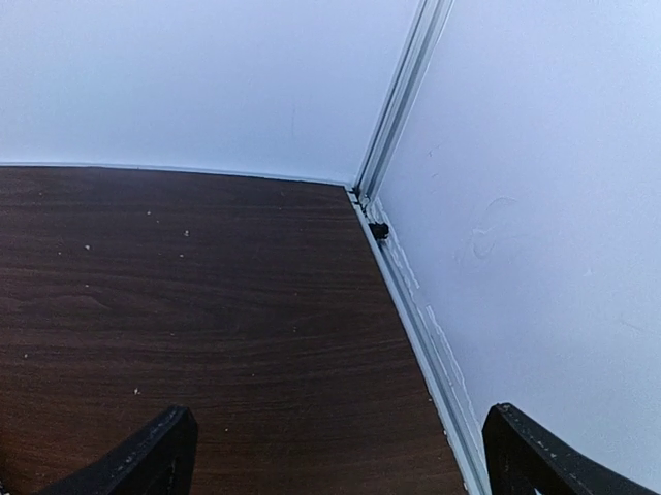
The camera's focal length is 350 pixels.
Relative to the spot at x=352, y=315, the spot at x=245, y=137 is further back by 13 centimetres.
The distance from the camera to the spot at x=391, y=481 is 22 centimetres.
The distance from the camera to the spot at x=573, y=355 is 22 centimetres.
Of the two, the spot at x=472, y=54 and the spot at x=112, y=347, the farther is the spot at x=472, y=54.
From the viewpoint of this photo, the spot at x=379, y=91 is 47 centimetres away.
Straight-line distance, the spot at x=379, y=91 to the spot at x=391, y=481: 48 centimetres.
